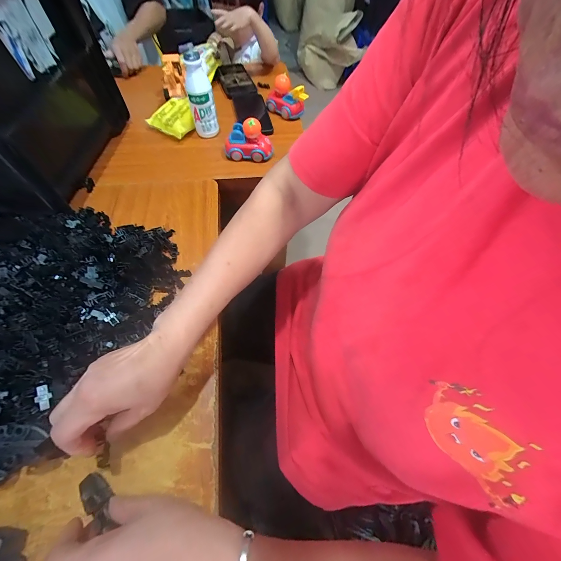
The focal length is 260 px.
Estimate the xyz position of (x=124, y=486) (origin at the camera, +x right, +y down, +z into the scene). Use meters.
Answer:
(-0.169, 0.224, 0.285)

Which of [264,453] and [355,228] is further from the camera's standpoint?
[264,453]

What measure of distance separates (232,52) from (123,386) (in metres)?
0.918

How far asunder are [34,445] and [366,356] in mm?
337

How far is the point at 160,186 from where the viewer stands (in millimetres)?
521

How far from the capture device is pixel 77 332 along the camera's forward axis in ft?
1.076

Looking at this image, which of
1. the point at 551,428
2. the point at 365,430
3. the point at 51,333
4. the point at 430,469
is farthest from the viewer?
the point at 51,333

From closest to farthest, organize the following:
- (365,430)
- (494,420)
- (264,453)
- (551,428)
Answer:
(551,428) < (494,420) < (365,430) < (264,453)

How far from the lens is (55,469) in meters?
0.291

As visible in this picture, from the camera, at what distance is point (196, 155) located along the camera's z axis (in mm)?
559

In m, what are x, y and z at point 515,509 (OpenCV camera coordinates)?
(0.131, 0.127, 0.146)

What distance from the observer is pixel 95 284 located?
353 mm

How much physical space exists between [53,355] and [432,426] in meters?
0.397

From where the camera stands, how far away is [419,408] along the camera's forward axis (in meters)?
0.190

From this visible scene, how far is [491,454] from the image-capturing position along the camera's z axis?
0.157 metres

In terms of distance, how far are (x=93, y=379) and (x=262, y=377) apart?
1.037 feet

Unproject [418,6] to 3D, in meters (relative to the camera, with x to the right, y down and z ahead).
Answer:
(0.091, -0.181, 0.173)

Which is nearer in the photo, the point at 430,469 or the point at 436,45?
the point at 436,45

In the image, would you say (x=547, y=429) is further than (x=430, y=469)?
No

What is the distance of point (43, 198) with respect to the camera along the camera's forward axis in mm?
418

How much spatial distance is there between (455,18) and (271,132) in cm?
50.5

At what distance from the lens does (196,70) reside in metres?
0.502

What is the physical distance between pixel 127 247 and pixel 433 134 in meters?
0.414
